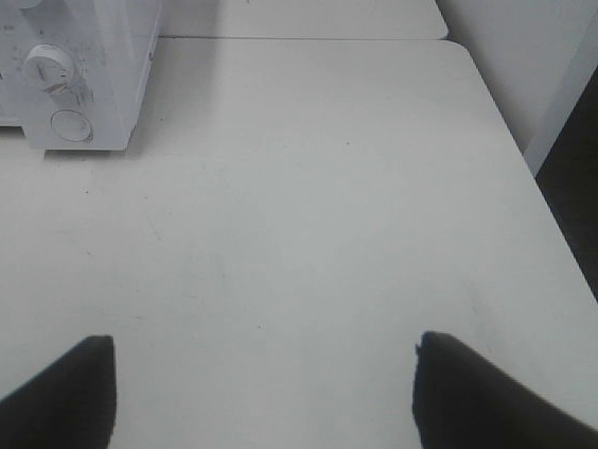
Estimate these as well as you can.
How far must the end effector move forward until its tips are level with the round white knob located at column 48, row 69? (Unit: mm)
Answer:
351 mm
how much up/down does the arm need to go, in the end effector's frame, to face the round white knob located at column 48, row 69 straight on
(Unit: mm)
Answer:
up: 42 mm
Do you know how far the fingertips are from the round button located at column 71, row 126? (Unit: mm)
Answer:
433 mm
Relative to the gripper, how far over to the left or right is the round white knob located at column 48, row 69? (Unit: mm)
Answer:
left: 168 mm
